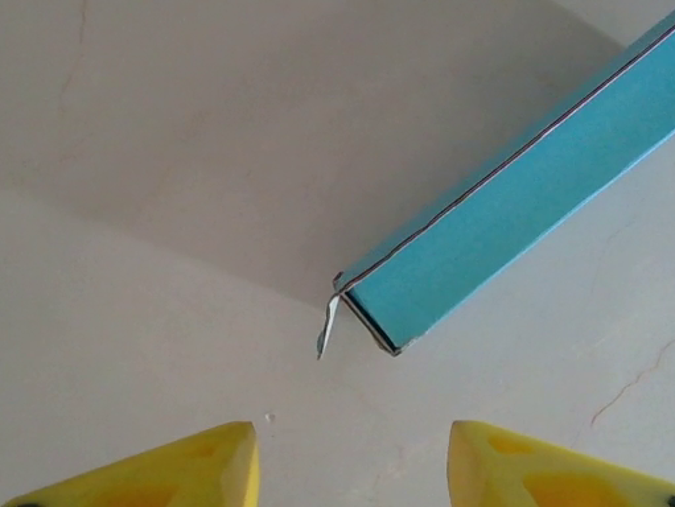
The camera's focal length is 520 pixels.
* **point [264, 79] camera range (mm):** 278
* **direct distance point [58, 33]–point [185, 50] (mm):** 68
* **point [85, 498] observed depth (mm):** 66
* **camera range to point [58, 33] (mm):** 277
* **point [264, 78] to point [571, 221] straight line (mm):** 182
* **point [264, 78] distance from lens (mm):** 278
